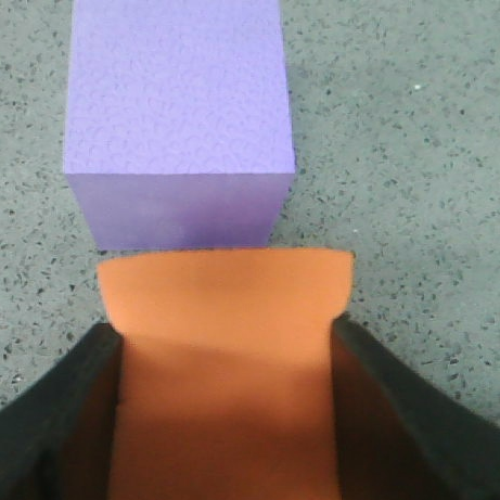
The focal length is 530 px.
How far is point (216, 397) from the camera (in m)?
0.109
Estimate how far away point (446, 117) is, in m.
0.220
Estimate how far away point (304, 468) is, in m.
0.108
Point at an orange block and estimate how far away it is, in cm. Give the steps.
Pixel: (226, 434)
Edge pixels: (120, 384), (331, 384)
Size in the image = 331 - 120 = 211 px
Real size ~ 4.4 cm
Depth = focal length * real size / size in the image = 530 * 4.4 / 211 = 11.1 cm
